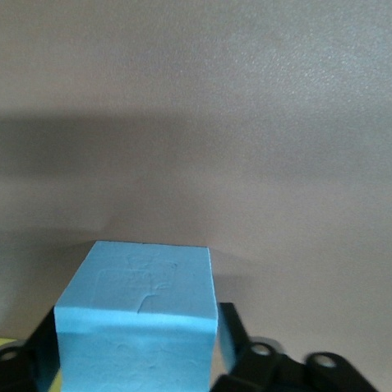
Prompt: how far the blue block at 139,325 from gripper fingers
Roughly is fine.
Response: 50 mm

